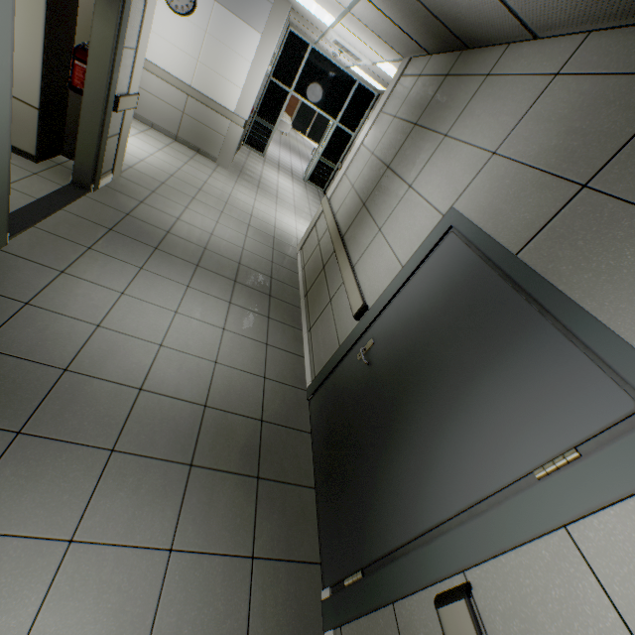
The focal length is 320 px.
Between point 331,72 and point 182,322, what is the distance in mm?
9610

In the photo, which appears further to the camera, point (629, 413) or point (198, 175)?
point (198, 175)

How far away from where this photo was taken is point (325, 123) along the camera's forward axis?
21469 millimetres

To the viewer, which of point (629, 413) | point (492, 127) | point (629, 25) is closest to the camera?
point (629, 413)

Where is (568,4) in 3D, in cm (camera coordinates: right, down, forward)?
(134, -167, 170)

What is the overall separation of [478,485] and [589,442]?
485 mm

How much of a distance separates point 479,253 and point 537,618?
1.67 metres

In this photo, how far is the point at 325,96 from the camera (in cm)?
960

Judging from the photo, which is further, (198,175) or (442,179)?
(198,175)

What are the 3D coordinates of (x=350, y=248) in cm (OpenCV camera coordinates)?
(40, -82, 378)

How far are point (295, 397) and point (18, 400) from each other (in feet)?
6.78

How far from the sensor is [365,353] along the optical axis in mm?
2623

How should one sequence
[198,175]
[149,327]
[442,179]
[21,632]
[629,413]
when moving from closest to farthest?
[629,413], [21,632], [442,179], [149,327], [198,175]

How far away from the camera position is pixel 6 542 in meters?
1.52

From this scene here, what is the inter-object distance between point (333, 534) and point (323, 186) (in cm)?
1088

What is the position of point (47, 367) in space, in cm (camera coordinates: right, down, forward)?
(-187, 35, 220)

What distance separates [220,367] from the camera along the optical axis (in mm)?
2992

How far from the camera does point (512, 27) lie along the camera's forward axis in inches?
86.6

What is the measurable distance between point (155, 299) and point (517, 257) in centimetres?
310

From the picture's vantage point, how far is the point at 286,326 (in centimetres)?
403

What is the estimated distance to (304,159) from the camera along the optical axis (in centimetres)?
1445

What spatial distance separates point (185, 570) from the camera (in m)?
1.78

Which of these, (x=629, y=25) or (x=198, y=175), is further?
(x=198, y=175)
